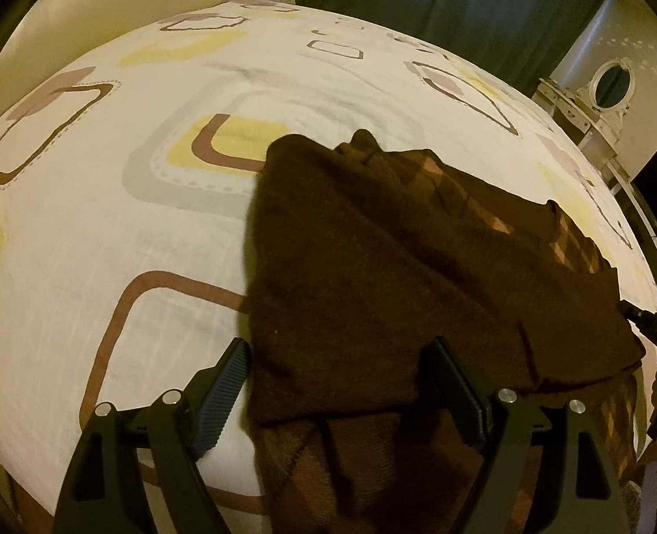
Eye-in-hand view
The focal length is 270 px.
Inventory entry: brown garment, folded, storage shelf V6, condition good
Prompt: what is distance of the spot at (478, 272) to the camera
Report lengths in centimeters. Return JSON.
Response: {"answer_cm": 12.6}

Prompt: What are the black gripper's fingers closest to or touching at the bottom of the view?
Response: One of the fingers is over the dark brown cloth, though it's hard to tell if it is actually touching it.

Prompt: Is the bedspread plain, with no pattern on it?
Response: No, it is printed with rounded shapes in brown, yellow and grey.

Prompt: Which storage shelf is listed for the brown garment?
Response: Shelf V6

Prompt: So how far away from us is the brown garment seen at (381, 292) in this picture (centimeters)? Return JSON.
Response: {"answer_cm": 11.2}

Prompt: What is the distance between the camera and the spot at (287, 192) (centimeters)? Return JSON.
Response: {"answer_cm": 13.1}

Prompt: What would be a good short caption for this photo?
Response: Brown garment on a patterned bed

